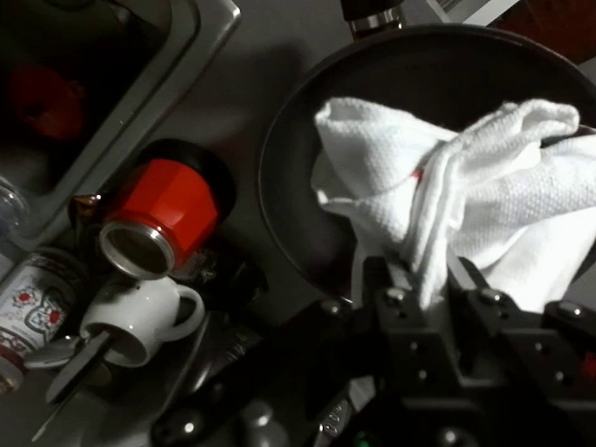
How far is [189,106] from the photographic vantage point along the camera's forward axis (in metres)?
0.46

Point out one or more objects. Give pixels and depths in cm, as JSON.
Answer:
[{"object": "white cloth", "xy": [509, 199], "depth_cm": 14.6}, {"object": "red canister", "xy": [167, 204], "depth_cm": 44.0}]

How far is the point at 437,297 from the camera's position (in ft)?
0.46

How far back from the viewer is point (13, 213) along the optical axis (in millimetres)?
606

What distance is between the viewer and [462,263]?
0.15 metres

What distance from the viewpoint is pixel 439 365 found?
0.09 metres

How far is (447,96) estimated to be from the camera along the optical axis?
0.37m

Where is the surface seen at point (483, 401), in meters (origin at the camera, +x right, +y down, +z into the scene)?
(0.038, 0.037, 0.091)

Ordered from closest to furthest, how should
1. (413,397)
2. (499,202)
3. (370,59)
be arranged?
(413,397) < (499,202) < (370,59)

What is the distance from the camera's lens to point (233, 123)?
1.503 ft

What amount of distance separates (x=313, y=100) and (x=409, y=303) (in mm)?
287

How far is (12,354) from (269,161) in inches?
14.88

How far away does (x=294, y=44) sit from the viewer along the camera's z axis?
392 millimetres

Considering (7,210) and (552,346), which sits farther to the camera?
(7,210)

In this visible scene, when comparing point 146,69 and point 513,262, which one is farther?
point 146,69

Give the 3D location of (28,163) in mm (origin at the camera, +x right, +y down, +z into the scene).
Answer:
(-348, -78, 619)

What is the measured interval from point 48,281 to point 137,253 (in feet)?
0.72

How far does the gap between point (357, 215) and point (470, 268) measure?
41mm
